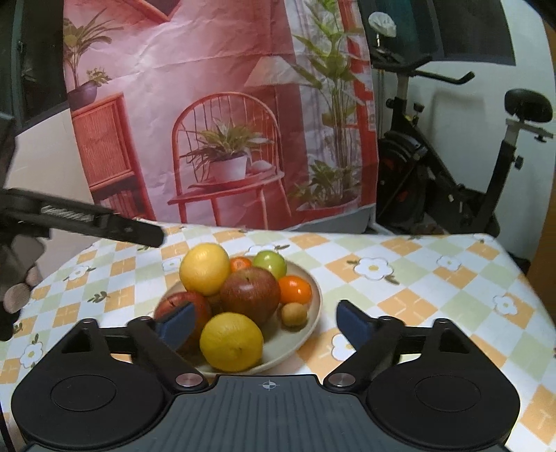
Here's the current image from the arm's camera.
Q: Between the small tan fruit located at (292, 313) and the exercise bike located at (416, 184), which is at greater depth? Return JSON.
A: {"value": "exercise bike"}
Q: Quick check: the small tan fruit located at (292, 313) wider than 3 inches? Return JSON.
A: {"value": false}
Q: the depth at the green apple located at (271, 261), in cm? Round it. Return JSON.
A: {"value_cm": 32}
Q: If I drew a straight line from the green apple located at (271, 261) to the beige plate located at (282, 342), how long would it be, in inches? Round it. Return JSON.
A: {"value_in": 4}
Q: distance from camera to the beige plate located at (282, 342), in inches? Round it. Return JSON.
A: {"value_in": 10}
